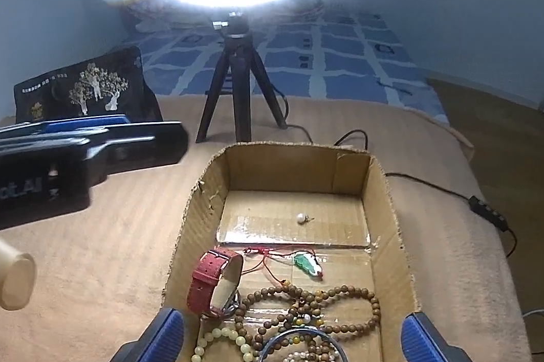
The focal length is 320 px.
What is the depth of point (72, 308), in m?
0.259
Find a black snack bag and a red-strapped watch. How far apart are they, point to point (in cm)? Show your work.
Black snack bag: at (109, 83), depth ≈ 35.2 cm
Red-strapped watch: at (217, 274), depth ≈ 22.7 cm
Difference in the image plane ≈ 30.5 cm
Depth difference = 35.2 − 22.7 = 12.5 cm
Total distance = √(difference in the image plane² + depth difference²) = √(30.5² + 12.5²) = 33.0 cm
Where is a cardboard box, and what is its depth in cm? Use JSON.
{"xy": [251, 191], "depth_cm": 36.2}
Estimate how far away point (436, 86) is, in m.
1.431
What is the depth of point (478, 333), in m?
0.255
